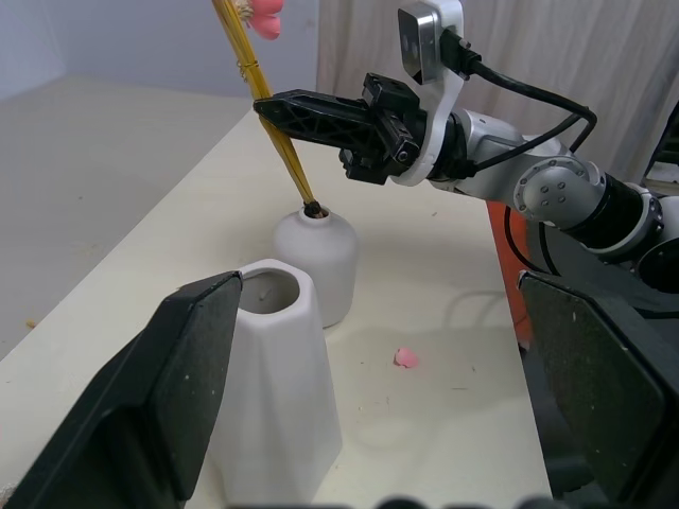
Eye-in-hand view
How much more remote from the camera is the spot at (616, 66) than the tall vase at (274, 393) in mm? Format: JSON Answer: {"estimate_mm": 981}
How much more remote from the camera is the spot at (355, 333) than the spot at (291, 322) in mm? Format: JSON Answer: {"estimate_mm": 169}
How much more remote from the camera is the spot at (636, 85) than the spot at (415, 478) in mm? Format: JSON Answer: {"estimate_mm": 936}
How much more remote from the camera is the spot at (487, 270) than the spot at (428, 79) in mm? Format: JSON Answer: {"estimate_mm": 181}
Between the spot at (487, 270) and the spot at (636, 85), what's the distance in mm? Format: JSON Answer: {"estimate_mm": 1165}
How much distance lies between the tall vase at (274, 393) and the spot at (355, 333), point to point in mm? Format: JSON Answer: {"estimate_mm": 164}
